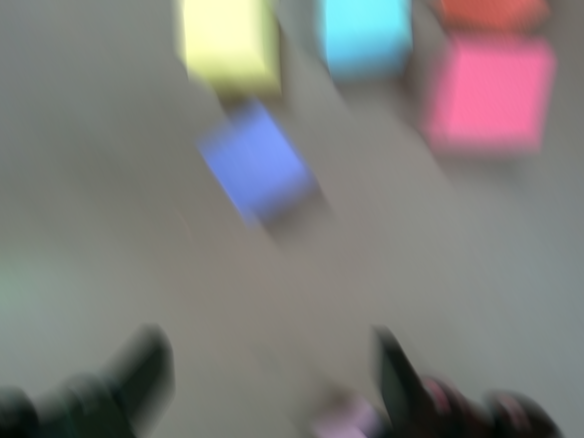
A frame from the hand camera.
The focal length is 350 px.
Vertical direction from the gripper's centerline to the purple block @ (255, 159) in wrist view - up
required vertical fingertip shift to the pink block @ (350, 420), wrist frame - 14 centimeters down
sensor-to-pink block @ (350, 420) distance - 34 centimeters
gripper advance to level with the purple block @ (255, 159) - 11 centimeters
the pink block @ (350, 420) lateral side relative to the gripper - right
